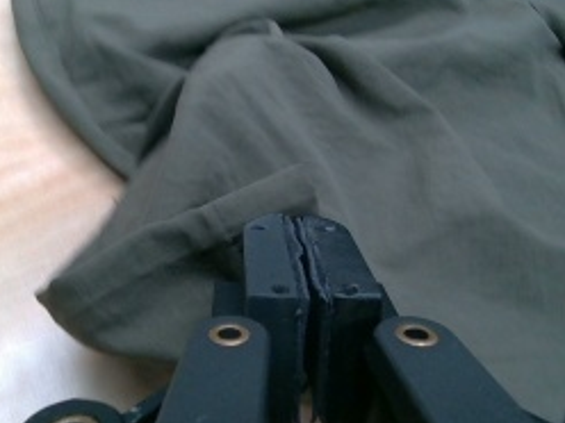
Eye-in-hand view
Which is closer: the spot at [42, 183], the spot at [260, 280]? the spot at [260, 280]
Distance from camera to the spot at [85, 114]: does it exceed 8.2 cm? yes
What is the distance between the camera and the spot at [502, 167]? approximately 23.5 cm
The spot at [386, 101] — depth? approximately 22.8 cm
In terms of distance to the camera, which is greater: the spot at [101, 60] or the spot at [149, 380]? the spot at [101, 60]
